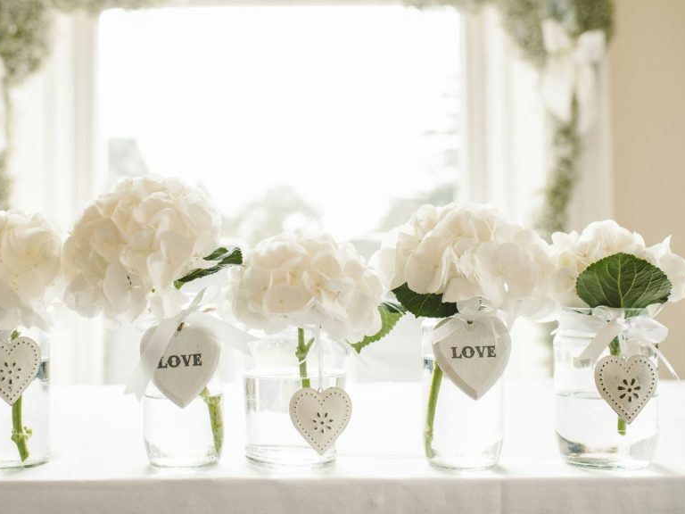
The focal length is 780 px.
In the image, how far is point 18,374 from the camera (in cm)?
88

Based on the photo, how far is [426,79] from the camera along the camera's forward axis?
12.0 feet

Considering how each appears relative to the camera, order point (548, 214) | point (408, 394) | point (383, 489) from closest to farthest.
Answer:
point (383, 489) < point (408, 394) < point (548, 214)

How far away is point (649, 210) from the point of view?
349 centimetres

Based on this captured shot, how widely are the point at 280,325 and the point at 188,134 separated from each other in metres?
2.90

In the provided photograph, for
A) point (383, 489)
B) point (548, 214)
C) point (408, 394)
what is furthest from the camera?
point (548, 214)

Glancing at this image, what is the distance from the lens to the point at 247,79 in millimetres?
3644

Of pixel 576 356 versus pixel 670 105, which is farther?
pixel 670 105

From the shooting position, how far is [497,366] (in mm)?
895

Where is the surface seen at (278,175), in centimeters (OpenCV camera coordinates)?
(-30, -38, 361)

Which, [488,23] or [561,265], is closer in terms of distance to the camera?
[561,265]

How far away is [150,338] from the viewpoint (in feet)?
2.88

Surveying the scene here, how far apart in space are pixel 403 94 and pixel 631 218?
116cm

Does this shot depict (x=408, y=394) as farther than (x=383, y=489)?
Yes

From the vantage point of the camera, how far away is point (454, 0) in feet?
11.1

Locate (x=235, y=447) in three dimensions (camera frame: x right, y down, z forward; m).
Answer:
(-0.14, 0.25, 1.02)

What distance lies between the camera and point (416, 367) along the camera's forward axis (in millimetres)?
3395

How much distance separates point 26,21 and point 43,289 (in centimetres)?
277

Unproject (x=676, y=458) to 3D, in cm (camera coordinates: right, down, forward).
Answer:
(41, 25, 100)

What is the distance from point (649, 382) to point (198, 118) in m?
2.99

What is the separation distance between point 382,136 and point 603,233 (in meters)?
2.74

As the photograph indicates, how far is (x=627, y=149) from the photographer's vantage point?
11.5 feet

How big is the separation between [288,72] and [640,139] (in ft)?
5.27
